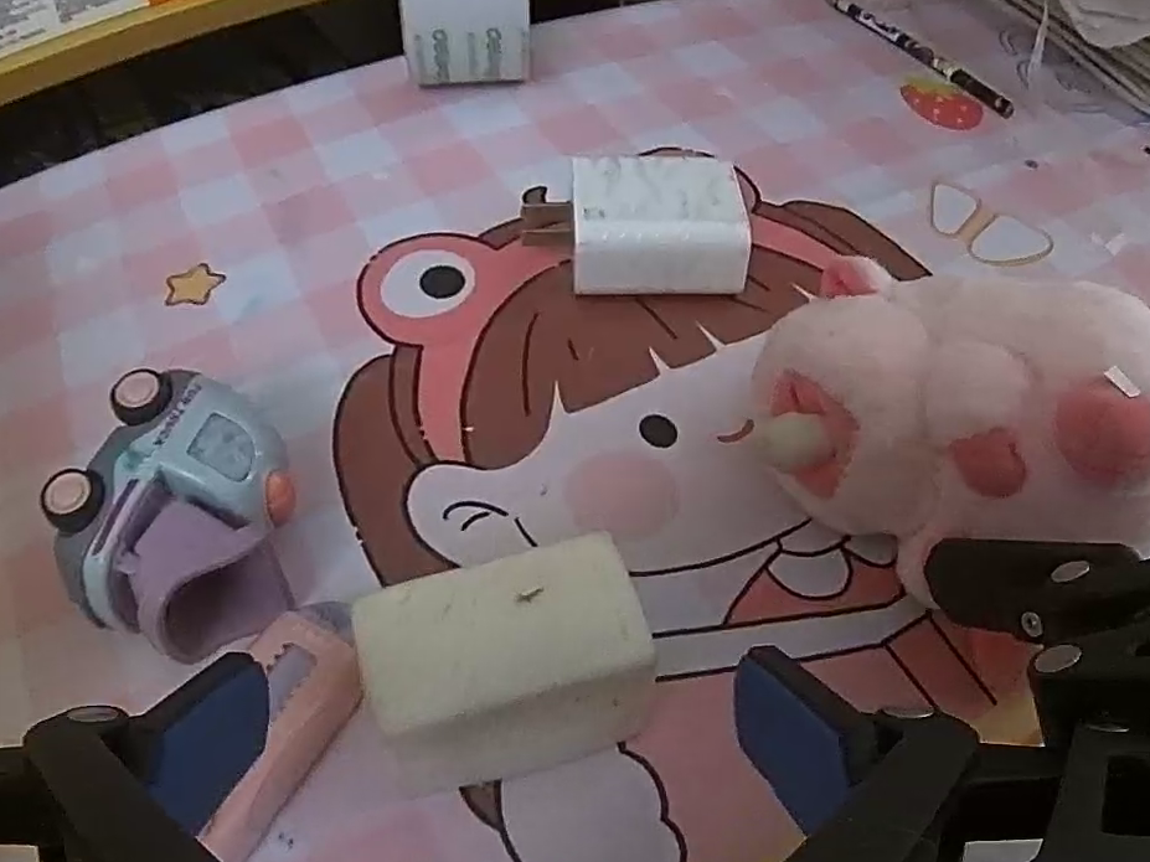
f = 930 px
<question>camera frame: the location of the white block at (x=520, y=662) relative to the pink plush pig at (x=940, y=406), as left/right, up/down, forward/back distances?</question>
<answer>left 8.5 centimetres, down 4.6 centimetres, back 1.5 centimetres</answer>
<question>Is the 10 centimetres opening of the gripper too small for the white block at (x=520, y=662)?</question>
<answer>no</answer>
